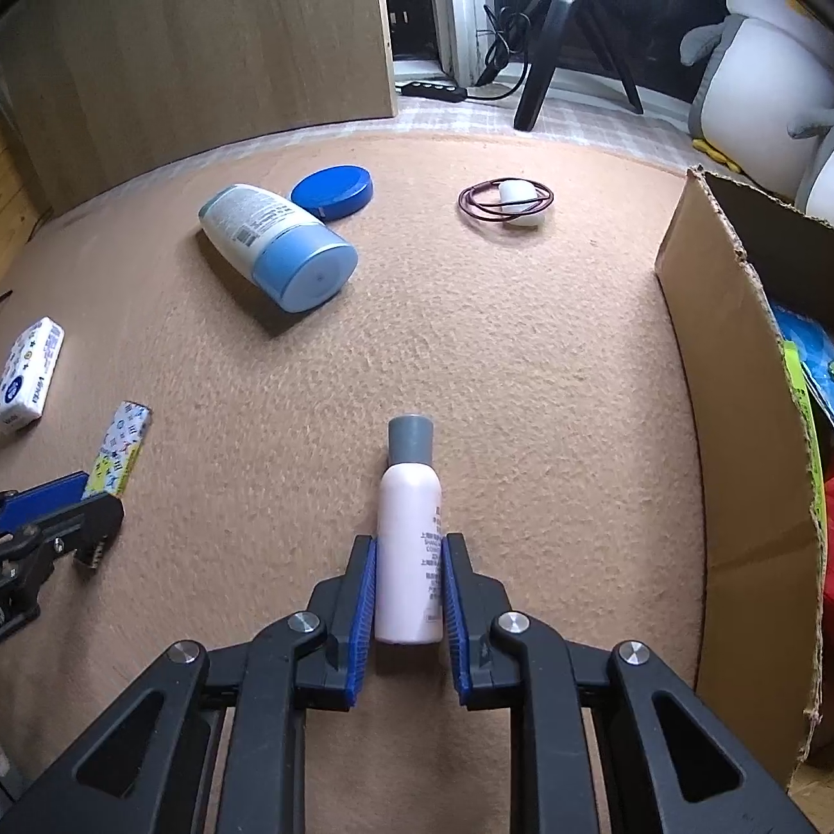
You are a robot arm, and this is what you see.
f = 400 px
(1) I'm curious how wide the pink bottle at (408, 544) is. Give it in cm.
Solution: 1.9 cm.
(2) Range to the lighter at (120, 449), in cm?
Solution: 15.0 cm.
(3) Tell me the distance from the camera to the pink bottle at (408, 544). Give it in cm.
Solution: 11.1 cm.
